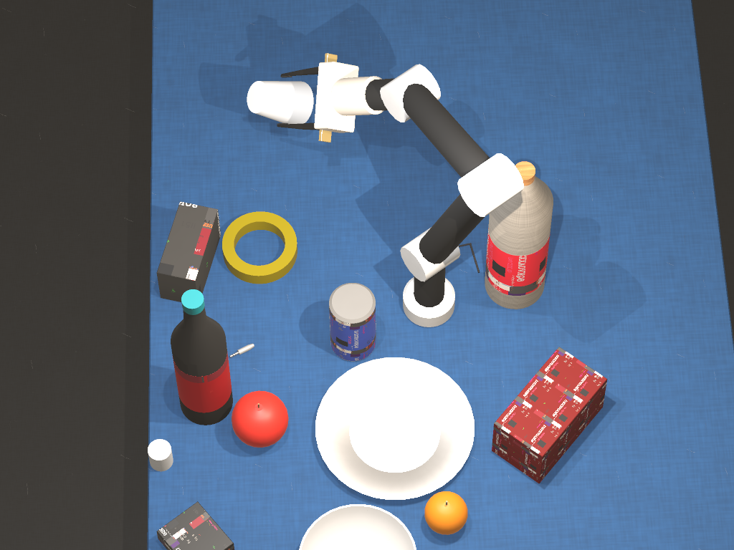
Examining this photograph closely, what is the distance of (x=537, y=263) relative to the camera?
358.7 cm

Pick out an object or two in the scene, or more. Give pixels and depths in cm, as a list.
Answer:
- box (548, 415): 349.9 cm
- cylinder (160, 455): 353.1 cm

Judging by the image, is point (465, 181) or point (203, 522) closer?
point (465, 181)

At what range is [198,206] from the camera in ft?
12.10

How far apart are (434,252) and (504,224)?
0.10m

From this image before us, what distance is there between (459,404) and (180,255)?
0.46m

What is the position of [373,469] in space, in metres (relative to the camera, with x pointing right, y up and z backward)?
(0.009, -0.275, -3.552)

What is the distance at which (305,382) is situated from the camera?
142.81 inches

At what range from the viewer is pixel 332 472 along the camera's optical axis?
353.7 cm

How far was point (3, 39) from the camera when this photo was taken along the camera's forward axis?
473.9 cm

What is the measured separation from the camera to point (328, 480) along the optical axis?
3549 mm

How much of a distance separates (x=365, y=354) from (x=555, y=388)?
291 mm

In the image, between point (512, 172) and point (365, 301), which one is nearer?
point (512, 172)

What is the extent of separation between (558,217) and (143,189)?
3.501 ft

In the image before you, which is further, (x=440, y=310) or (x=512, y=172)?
(x=440, y=310)

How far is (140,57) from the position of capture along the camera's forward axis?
4.72m

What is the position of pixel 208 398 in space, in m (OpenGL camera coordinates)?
(-0.223, -0.173, -3.523)

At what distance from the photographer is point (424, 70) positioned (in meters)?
3.49
